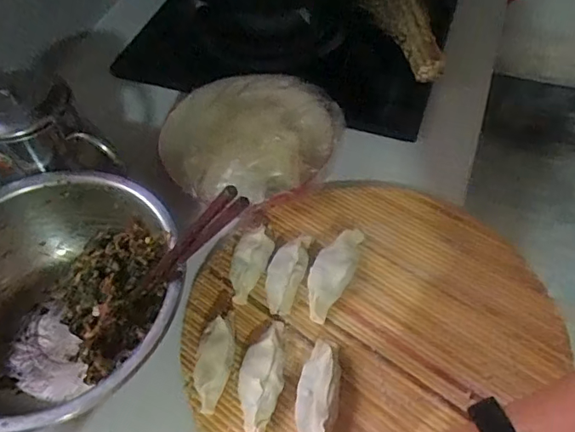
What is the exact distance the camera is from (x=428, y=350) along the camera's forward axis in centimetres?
46.8

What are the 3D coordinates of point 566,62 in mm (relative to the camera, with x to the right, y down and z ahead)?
(723, -397, 1346)

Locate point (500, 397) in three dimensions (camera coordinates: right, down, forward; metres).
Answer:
(0.181, 0.155, 0.442)

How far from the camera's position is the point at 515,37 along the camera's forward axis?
129.3 cm

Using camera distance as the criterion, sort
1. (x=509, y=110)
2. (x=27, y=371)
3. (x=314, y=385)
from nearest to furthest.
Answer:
(x=314, y=385)
(x=27, y=371)
(x=509, y=110)

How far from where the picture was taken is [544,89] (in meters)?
1.411

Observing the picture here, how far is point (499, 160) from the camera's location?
1.531m

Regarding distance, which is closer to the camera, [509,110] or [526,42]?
[526,42]

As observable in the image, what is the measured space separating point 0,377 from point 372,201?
400 millimetres

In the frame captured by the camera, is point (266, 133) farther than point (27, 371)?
Yes

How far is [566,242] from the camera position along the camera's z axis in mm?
1421

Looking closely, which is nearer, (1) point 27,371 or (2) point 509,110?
(1) point 27,371

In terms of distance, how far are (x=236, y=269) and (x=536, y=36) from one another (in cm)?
115.6

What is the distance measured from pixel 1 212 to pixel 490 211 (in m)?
1.315

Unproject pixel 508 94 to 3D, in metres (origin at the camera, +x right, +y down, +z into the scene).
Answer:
(0.610, -0.335, 1.436)

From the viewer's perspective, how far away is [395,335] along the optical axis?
18.83 inches

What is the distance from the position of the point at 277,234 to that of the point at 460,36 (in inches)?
39.59

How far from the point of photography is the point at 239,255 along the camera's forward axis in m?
0.510

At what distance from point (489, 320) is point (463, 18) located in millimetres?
1002

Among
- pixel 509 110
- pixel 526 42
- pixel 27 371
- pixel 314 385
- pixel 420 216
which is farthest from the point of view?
pixel 509 110

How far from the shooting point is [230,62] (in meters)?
0.720

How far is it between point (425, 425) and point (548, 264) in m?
1.113

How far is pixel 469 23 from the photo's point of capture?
1.263 m
